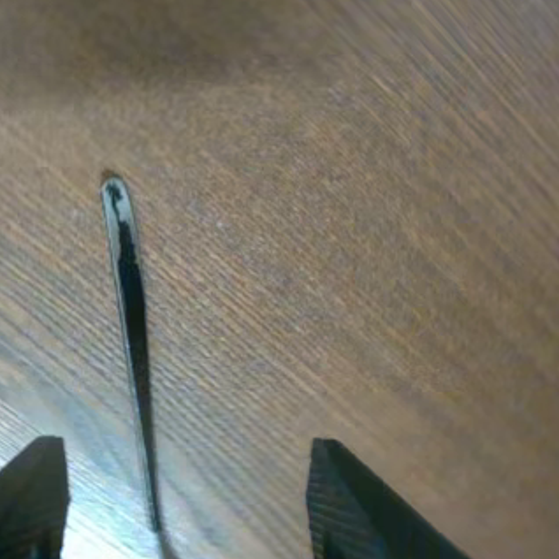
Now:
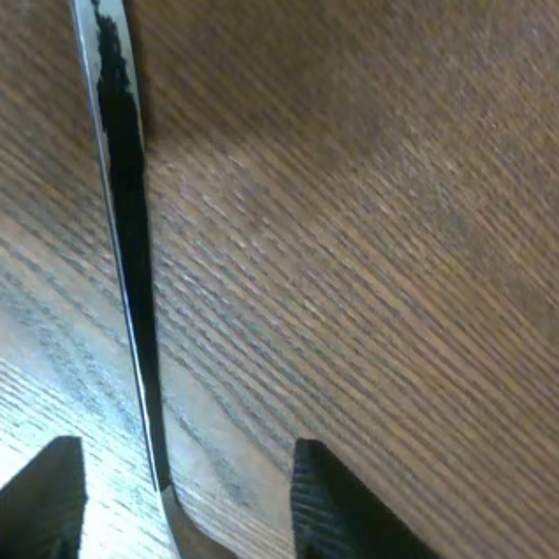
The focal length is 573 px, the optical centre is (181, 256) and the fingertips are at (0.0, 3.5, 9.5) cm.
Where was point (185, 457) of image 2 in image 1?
[173, 507]
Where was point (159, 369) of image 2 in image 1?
[154, 442]
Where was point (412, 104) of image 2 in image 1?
[309, 263]
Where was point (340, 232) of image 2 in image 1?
[270, 345]
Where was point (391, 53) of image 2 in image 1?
[293, 234]
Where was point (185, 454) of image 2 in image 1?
[173, 504]
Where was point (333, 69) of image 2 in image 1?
[259, 244]
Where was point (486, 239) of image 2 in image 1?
[366, 347]
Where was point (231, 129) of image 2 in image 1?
[198, 282]
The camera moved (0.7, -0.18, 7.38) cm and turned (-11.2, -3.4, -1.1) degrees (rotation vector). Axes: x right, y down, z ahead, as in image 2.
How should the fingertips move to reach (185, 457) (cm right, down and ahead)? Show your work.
Match in image 1: (173, 507)
Lens distortion: small
With the camera's turn undone = (173, 507) rotated by (11.2, 3.4, 1.1) degrees = (203, 383)
Disparity in y = 383 - 457 = -74 px
Pixels from centre = 383 - 256 = 127 px
Depth = (focal length × move down - pixels from centre × move ahead) / disparity = (573 × (-0.18) - 127 × 7.38) / (-74) = (-103.14 - 937.26) / (-74) = -1040.4 / (-74) = 14.1 cm
Right of the camera = (x - centre x) × depth / focal length = (185 - 181) × 14.1 / 573 = 0.1 cm
Down from the camera = (y - centre y) × depth / focal length = (457 - 256) × 14.1 / 573 = 4.9 cm
Offset = (right, down, depth) - fingertips = (0.1, 4.9, 14.1) - (0.0, 3.5, 9.5) = (0.1, 1.4, 4.6) cm
Would the fingertips close on that exact spot? no
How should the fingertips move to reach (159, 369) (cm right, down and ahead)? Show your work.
Match in image 1: (154, 442)
Lens distortion: small
With the camera's turn undone = (154, 442) rotated by (11.2, 3.4, 1.1) degrees = (186, 324)
Disparity in y = 324 - 369 = -45 px
Pixels from centre = 324 - 256 = 68 px
Depth = (focal length × move down - pixels from centre × move ahead) / disparity = (573 × (-0.18) - 68 × 7.38) / (-45) = (-103.14 - 501.84) / (-45) = -604.98 / (-45) = 13.4 cm
Right of the camera = (x - centre x) × depth / focal length = (159 - 181) × 13.4 / 573 = -0.5 cm
Down from the camera = (y - centre y) × depth / focal length = (369 - 256) × 13.4 / 573 = 2.6 cm
Offset = (right, down, depth) - fingertips = (-0.5, 2.6, 13.4) - (0.0, 3.5, 9.5) = (-0.5, -0.9, 3.9) cm
Would the fingertips close on that exact spot? no
